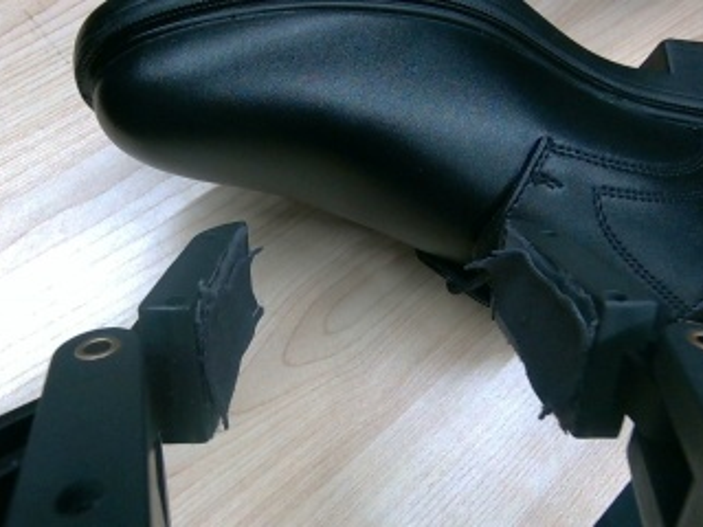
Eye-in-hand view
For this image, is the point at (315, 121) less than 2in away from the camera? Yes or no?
No.
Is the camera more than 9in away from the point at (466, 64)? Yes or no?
No.
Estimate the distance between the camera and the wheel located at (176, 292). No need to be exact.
This photo doesn't show any wheel.
